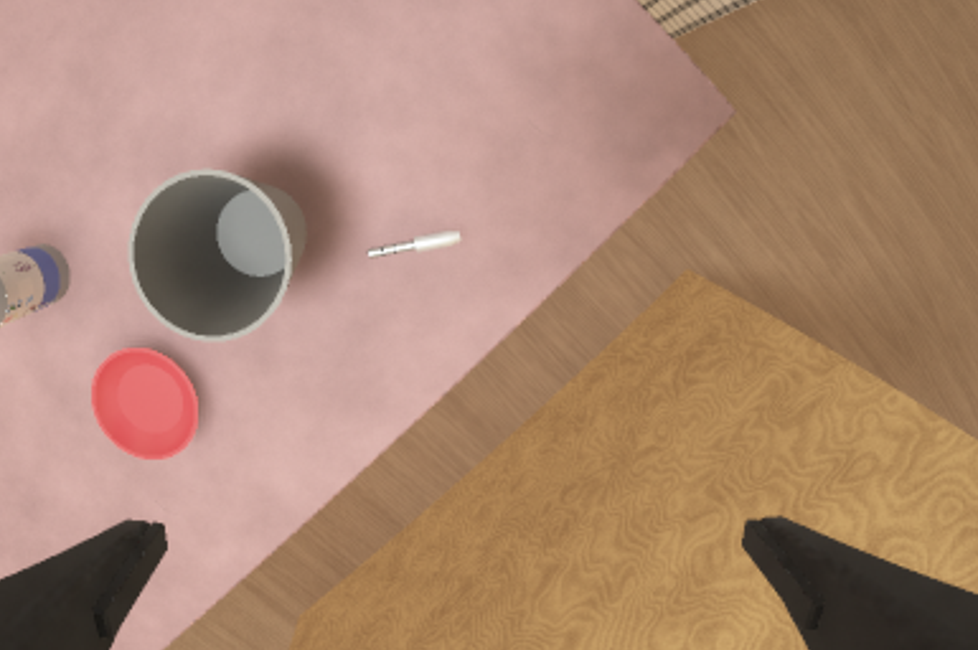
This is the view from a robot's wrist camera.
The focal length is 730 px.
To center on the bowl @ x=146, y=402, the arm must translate left.
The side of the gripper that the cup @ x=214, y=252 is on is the left.
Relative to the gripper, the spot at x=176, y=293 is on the left.
